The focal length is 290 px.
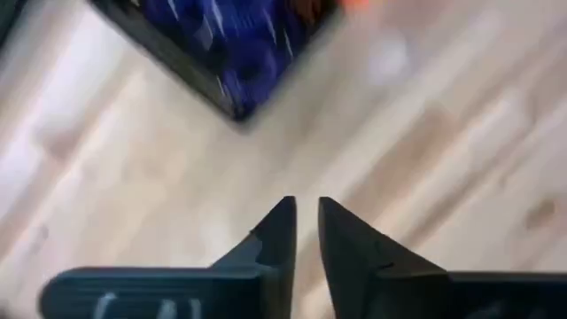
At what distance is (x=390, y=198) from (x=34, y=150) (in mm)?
342

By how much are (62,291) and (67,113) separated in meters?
0.296

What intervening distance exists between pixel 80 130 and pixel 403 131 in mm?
299

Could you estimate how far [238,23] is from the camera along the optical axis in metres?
0.225

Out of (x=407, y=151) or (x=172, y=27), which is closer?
(x=172, y=27)

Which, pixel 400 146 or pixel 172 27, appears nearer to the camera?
pixel 172 27

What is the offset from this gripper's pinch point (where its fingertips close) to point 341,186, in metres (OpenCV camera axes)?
(0.042, 0.003, 0.159)

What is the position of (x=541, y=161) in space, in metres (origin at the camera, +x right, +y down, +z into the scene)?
(0.234, -0.001, 0.259)

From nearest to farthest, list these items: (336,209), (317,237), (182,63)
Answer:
(336,209)
(182,63)
(317,237)

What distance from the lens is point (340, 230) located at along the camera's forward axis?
3.05 inches

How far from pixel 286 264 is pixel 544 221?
0.323 metres

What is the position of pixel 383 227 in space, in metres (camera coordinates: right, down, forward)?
(0.094, 0.062, 0.276)

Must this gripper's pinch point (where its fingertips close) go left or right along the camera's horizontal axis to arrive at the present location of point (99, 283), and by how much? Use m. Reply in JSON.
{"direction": "left", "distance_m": 0.033}

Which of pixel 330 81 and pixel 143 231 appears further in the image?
pixel 143 231

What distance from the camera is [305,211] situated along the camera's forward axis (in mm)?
274

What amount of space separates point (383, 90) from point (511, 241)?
0.194 metres

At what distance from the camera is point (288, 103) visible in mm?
256

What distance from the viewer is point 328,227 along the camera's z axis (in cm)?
8.8

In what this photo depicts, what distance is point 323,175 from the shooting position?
26.7cm

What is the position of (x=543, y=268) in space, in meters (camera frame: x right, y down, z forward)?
(0.253, 0.104, 0.279)

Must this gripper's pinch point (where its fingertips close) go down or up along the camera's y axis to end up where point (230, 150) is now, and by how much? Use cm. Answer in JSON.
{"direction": "up", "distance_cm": 3.0}

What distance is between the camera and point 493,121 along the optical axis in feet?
0.832

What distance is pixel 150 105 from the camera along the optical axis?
0.261 metres

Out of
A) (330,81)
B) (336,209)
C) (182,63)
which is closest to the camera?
(336,209)

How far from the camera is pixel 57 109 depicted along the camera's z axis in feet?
0.866

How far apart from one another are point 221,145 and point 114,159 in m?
0.104

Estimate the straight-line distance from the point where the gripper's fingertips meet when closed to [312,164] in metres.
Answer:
0.158
